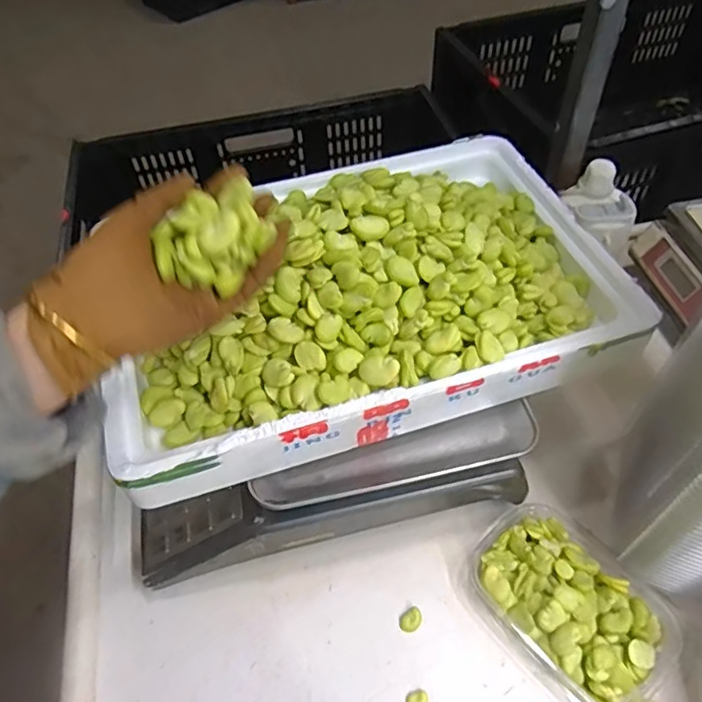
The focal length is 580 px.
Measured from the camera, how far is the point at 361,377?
0.443 metres

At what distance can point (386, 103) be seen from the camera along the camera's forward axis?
101.5 centimetres

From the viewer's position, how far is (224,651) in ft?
1.638

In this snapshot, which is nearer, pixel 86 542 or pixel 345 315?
pixel 345 315

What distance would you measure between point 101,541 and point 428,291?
0.381m

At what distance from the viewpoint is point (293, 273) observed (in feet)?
1.480

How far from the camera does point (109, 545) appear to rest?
0.546 metres

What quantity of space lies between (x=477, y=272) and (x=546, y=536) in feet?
0.793

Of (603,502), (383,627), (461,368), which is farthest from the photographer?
(603,502)

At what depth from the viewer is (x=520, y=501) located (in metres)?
0.547

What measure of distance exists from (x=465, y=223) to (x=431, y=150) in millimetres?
168

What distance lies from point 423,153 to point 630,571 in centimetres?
45.8

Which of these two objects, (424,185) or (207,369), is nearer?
(207,369)

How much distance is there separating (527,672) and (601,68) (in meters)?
0.597

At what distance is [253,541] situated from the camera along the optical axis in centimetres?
47.5

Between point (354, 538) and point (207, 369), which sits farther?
point (354, 538)

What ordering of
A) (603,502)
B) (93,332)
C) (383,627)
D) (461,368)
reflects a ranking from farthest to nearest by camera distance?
(603,502), (383,627), (461,368), (93,332)

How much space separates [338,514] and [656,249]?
50.1 centimetres

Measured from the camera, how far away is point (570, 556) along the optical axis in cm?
50.3

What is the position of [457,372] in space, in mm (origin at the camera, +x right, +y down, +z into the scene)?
(82, 16, 449)

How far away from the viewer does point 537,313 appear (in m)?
0.506

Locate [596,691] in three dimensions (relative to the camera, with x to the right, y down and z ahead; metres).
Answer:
(0.189, 0.263, 0.449)

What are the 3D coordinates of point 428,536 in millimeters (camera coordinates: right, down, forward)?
(74, 175, 550)
